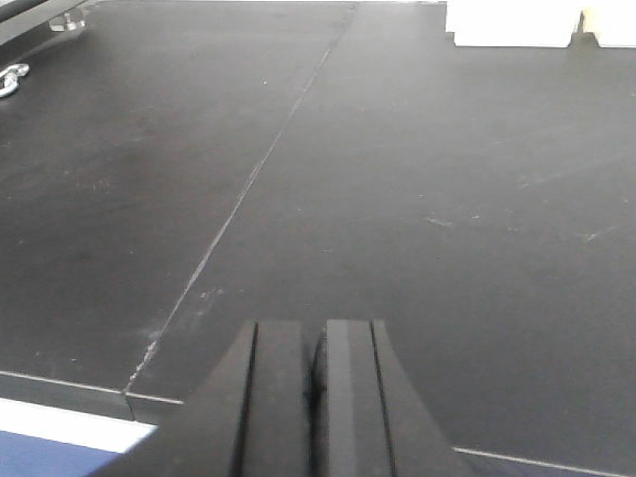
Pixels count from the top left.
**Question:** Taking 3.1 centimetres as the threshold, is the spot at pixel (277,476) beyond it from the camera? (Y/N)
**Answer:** Y

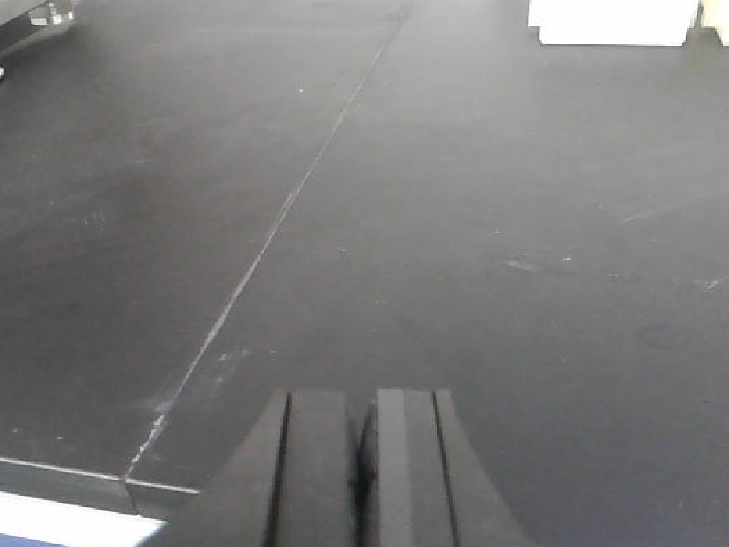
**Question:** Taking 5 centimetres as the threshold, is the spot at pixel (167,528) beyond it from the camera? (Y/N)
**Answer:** Y

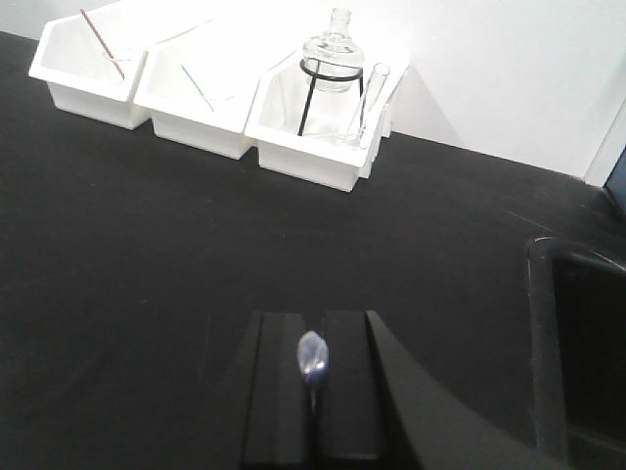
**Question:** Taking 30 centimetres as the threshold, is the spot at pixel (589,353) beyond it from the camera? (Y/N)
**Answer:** Y

